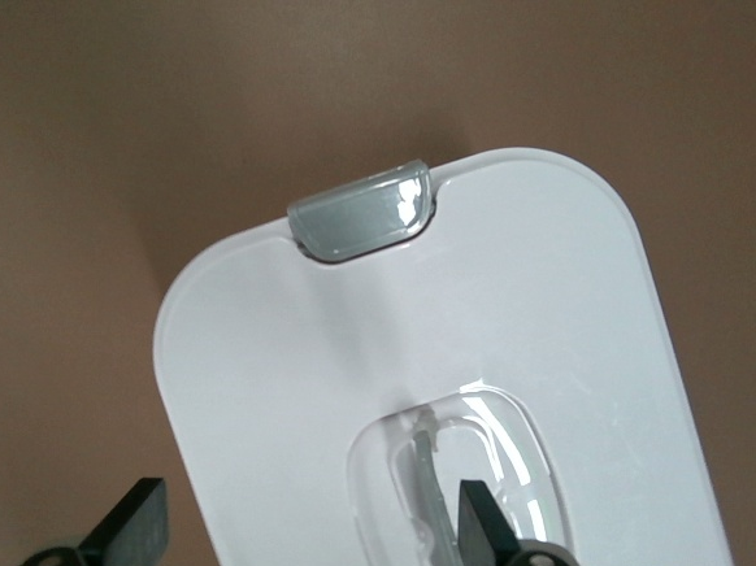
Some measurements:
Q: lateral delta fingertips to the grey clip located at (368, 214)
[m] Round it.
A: right 0.02
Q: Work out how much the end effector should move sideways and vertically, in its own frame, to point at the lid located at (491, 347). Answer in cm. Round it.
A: right 8, up 4
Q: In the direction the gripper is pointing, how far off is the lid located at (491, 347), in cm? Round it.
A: 7
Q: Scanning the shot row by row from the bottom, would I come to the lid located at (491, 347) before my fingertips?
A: no
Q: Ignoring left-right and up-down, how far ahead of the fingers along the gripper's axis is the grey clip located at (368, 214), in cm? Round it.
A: 7
